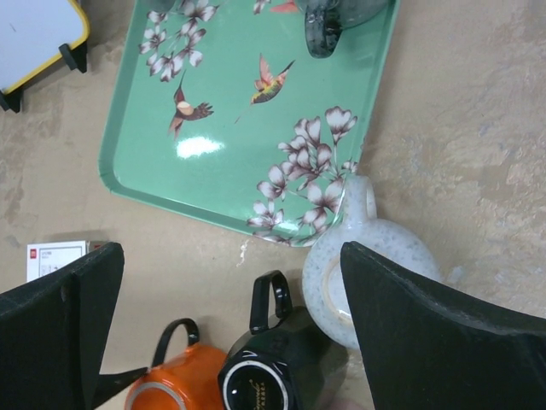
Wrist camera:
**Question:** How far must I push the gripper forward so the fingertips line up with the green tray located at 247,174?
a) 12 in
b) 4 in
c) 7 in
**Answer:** c) 7 in

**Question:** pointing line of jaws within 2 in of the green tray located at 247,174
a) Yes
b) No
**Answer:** b) No

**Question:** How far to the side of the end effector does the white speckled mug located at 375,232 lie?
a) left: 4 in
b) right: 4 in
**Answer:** b) right: 4 in

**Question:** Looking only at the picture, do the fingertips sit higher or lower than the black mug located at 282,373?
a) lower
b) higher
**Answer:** b) higher

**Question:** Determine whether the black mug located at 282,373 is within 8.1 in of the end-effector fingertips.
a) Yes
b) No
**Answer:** a) Yes

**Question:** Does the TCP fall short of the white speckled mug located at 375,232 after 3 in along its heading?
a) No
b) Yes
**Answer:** a) No

